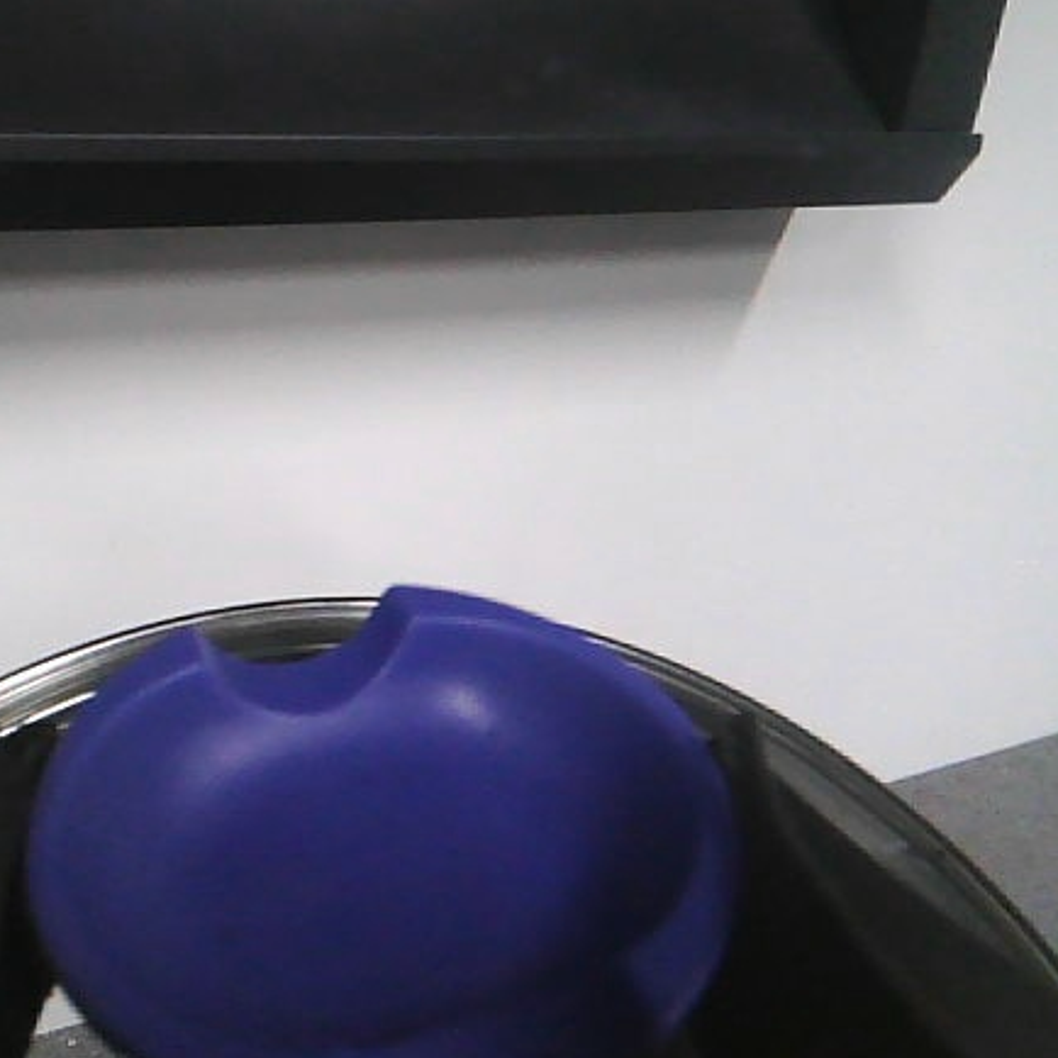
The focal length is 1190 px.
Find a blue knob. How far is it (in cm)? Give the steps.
Pixel: (415, 864)
Edges: (30, 847), (734, 847)
Apparent size = 734 - 30 = 704 px
True size ≈ 5.1 cm
Distance = focal length × true size / apparent size = 1190 × 5.1 / 704 = 8.6 cm
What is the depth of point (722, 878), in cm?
8.8
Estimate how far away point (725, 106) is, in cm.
38.7
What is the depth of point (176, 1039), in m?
0.077
